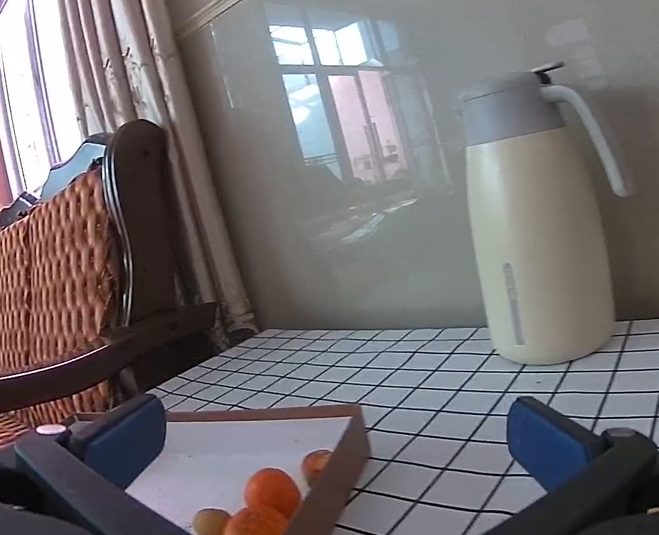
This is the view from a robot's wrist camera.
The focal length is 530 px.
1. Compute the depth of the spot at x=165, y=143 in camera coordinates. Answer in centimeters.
87.7
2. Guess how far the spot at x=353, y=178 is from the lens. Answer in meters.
0.726
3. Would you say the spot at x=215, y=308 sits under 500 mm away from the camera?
no
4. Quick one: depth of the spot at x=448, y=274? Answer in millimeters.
668
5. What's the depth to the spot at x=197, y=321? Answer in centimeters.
85.7
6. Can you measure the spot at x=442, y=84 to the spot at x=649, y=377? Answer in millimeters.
407
